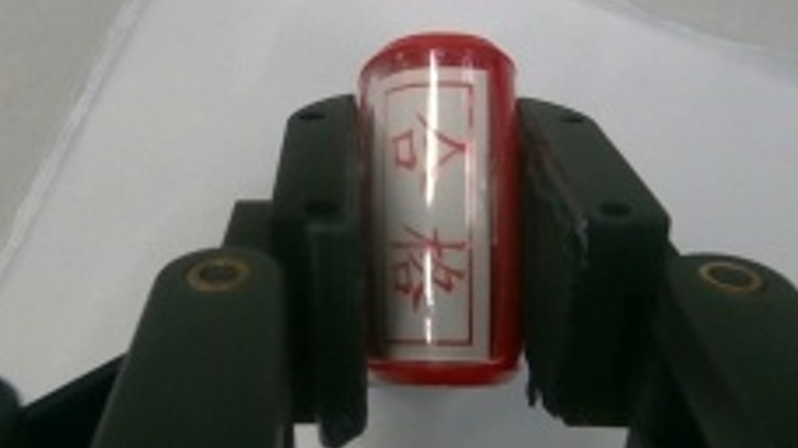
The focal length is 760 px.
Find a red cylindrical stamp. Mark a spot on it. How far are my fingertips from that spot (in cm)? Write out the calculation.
Where the fingertips would meet: pixel (415, 205), depth ≈ 10.8 cm
Red cylindrical stamp: pixel (439, 75), depth ≈ 10.5 cm
Forward = object depth - fingertip depth = 10.5 - 10.8 = -0.3 cm
Right of the fingertips ≈ 0.3 cm
Down from the fingertips ≈ -1.8 cm
Distance = sqrt(forward^2 + right^2 + down^2) = sqrt((-0.3)^2 + 0.3^2 + (-1.8)^2) = 1.8 cm
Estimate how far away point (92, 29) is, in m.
0.142
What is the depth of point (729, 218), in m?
0.132
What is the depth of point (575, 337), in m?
0.087
